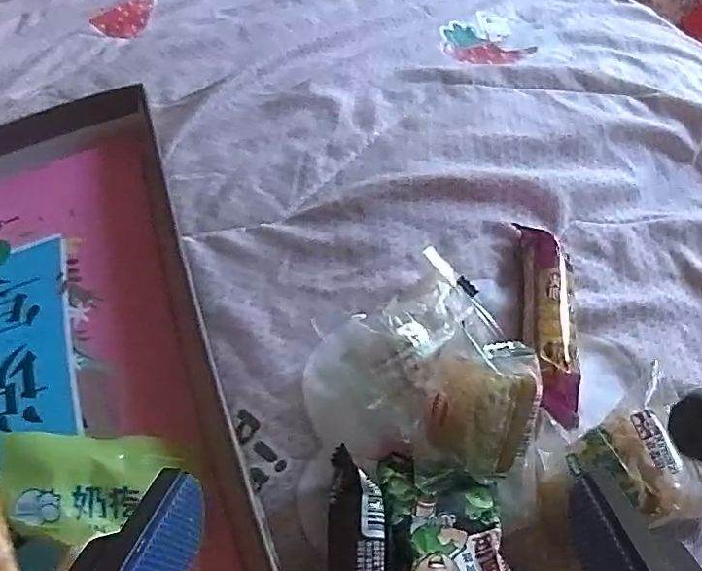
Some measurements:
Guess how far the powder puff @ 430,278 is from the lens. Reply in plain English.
I can't find the powder puff in this picture.
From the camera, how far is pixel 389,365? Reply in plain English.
Pixel 389,365 sits about 206 mm away.
